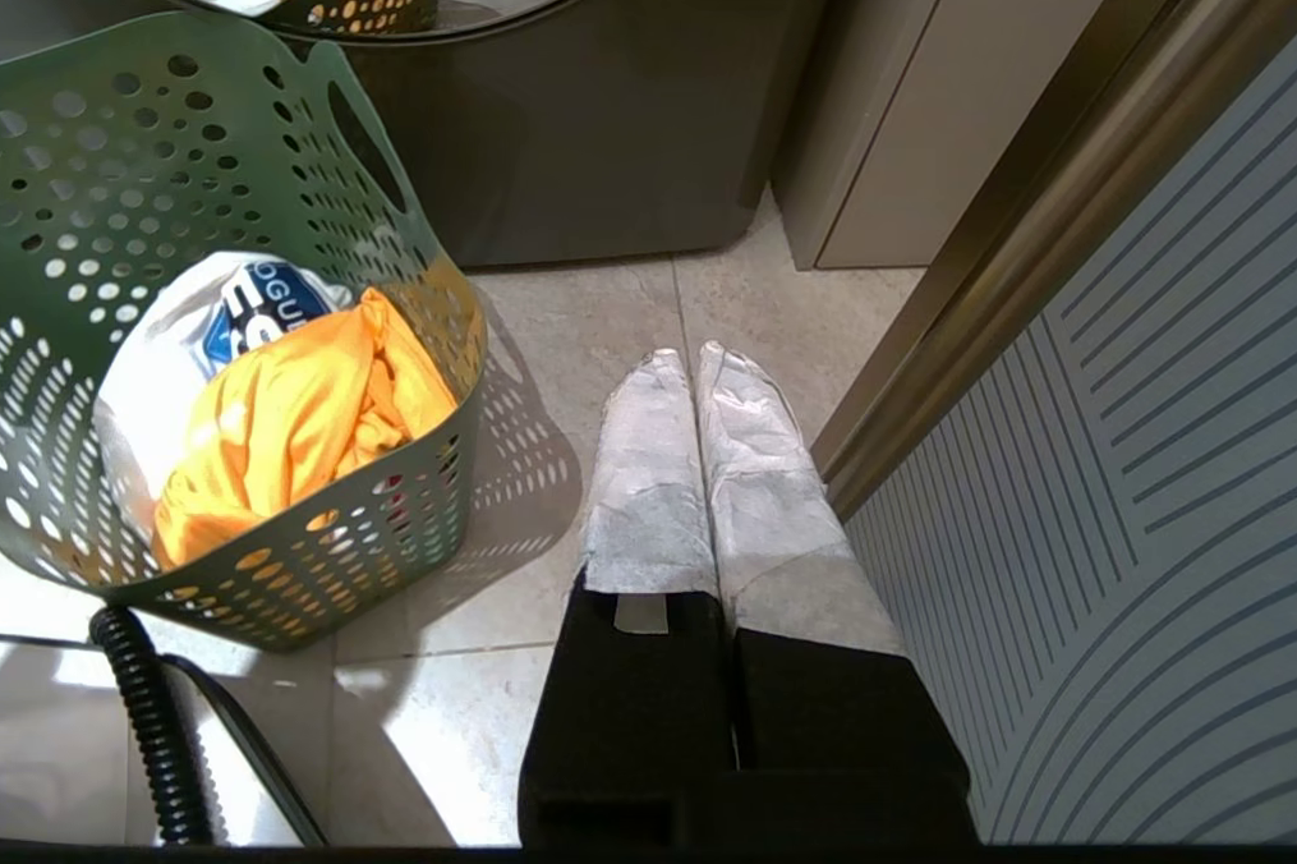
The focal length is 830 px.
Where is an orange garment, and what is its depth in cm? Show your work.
Location: (288, 417)
Edge pixels: (160, 489), (422, 345)
Size in the image = sqrt((422 - 160)^2 + (489 - 345)^2) = 299 px
True size: about 21.5 cm
Depth = focal length * true size / size in the image = 830 * 21.5 / 299 = 59.7 cm
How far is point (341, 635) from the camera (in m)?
0.68
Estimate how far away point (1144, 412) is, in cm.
28.4
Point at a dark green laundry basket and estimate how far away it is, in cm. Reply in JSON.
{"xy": [31, 200], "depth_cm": 58.7}
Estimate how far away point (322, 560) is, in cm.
49.6
